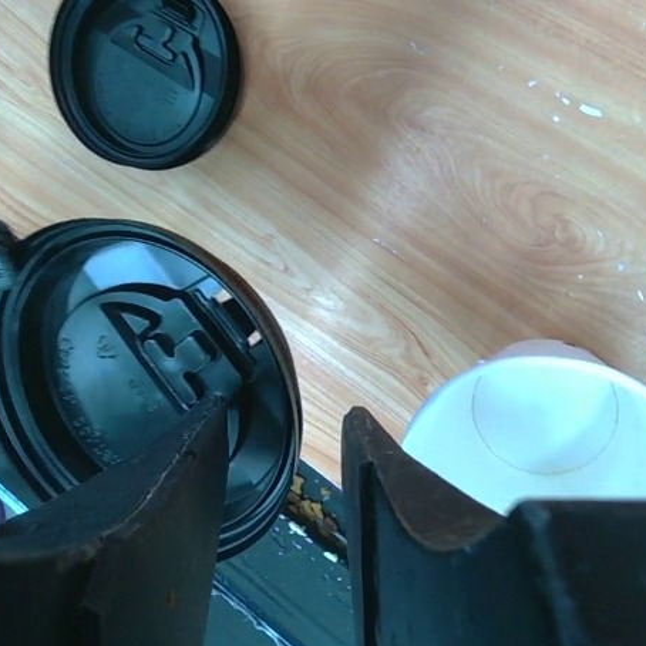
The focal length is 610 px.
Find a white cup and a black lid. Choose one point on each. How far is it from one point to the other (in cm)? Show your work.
White cup: at (541, 427), depth: about 27.8 cm
Black lid: at (143, 53), depth: about 29.0 cm
Offset across the image: about 25.6 cm
Depth offset = 29.0 - 27.8 = 1.2 cm
Total distance = sqrt(offset across the image^2 + depth offset^2) = sqrt(25.6^2 + 1.2^2) = 25.6 cm
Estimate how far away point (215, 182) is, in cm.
31.6
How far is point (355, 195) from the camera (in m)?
0.291
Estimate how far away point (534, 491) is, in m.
0.281
